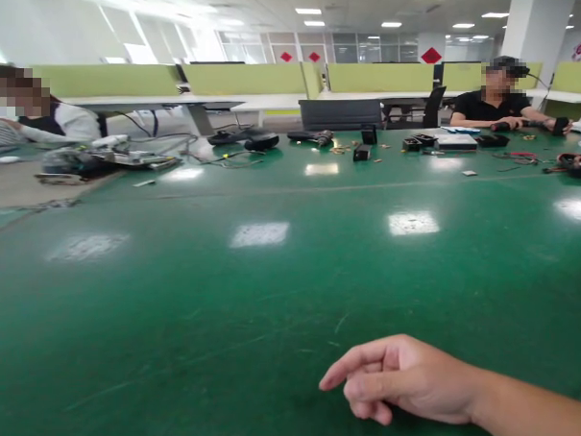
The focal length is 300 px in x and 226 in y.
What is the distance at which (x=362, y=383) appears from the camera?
9.05 inches

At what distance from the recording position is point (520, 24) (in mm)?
3835

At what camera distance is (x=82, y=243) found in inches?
29.01

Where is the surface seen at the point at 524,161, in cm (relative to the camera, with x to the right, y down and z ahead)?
(75.3, -24.8, 79.3)

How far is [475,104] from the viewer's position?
1476 millimetres

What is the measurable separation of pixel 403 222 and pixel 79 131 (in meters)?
2.13

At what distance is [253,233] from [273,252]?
93mm

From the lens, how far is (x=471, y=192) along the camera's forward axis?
673 mm

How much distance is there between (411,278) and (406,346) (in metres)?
0.19

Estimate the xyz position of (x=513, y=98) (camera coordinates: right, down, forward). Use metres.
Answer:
(1.180, -0.883, 1.305)

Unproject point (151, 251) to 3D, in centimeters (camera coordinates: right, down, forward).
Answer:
(-23.0, 7.7, 66.2)

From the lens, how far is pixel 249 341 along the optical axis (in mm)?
410

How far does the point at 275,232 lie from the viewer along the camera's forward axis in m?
0.64

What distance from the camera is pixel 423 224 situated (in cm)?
57.0

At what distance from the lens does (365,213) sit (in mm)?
657
